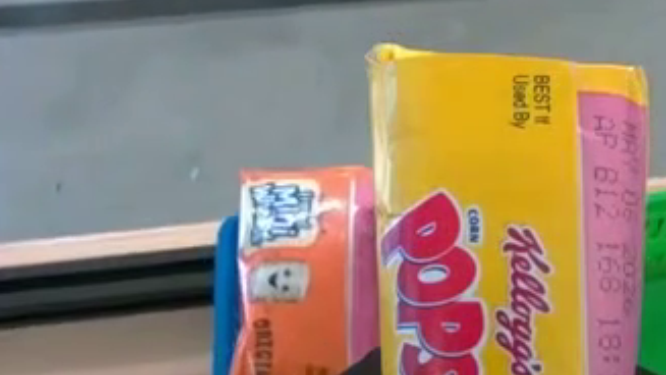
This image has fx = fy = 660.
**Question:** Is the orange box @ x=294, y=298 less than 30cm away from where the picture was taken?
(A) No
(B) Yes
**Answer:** B

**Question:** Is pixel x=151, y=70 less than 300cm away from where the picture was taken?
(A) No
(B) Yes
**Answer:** B

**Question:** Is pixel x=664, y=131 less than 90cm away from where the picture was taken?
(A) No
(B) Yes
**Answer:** A

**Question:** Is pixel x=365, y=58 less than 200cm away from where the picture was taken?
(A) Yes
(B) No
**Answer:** A

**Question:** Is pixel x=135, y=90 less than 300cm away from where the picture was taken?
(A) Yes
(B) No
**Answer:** A

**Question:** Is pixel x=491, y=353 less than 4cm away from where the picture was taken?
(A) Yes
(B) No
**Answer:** B

